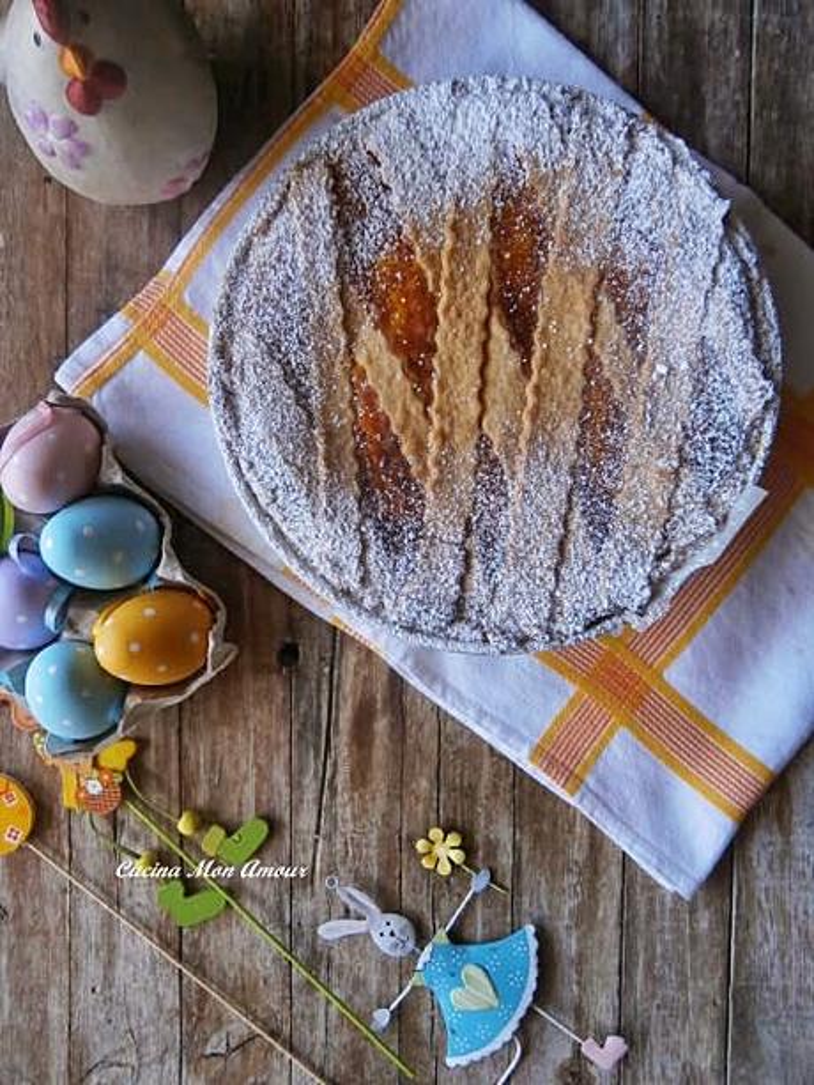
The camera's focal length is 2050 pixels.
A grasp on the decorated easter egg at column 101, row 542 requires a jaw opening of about 4.5 centimeters.
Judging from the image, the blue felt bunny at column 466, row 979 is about 16.8 centimeters long.
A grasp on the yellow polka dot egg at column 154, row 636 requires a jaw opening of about 4.4 centimeters.
